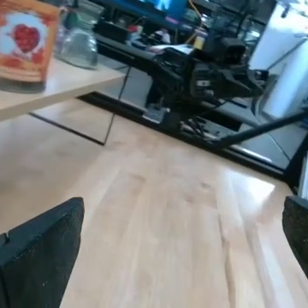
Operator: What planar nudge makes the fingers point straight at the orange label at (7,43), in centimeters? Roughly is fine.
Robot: left by 13, up by 7
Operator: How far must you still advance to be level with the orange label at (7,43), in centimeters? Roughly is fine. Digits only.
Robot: 14
